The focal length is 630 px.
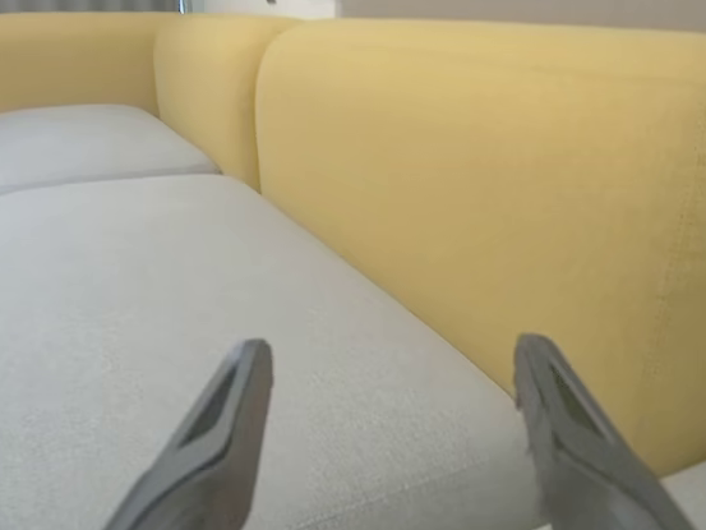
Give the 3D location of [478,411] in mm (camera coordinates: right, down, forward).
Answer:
(122, 143, 595)

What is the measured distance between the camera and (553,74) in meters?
0.622

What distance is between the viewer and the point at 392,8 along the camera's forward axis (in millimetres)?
1465

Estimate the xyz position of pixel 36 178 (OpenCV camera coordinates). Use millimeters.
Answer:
(-682, -186, 1392)

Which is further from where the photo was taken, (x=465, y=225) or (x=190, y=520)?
(x=465, y=225)

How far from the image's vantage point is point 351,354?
660mm

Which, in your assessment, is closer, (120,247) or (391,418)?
(391,418)

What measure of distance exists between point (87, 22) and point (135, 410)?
2340 mm

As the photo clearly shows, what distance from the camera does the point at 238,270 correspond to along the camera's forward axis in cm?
87.0

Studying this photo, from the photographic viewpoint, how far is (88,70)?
97.45 inches

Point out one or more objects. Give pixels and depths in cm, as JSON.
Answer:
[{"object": "grey seat cushions", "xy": [119, 327], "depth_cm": 71.1}]

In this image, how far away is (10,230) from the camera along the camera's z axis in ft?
3.463

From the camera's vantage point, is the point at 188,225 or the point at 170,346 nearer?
the point at 170,346

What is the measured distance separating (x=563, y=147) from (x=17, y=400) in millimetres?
563

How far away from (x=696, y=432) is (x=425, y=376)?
268mm

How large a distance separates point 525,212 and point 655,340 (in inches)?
7.17

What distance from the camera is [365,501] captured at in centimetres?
49.5

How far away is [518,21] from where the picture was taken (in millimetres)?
1075
